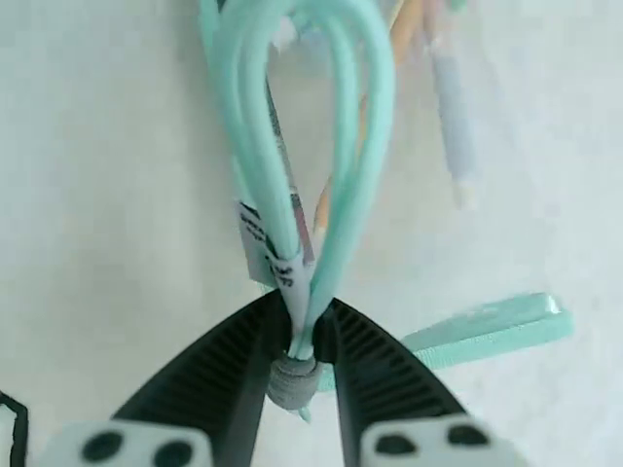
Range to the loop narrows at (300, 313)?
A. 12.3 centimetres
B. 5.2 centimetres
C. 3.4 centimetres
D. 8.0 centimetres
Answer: A
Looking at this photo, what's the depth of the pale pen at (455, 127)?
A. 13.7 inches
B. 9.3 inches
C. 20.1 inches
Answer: B
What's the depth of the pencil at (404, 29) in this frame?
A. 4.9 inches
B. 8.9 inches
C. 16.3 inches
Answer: B
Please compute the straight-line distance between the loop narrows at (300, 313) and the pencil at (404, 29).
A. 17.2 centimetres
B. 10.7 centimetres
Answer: A
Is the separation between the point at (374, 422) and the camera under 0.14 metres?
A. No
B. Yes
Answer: B
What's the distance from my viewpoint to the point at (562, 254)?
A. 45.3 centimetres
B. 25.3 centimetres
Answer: B
